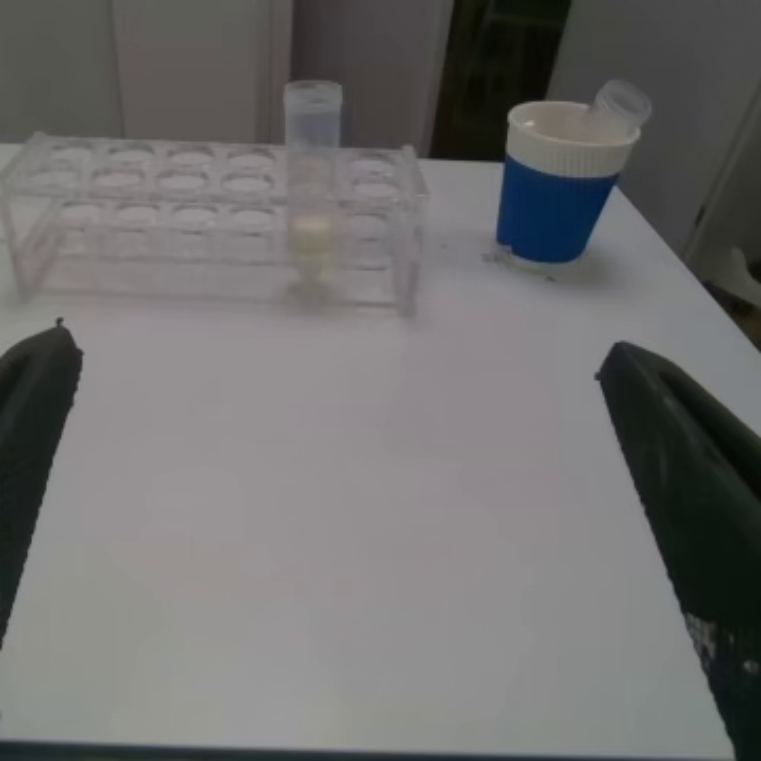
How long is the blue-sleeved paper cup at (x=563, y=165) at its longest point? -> 0.103 m
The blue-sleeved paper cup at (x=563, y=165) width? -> 0.064 m
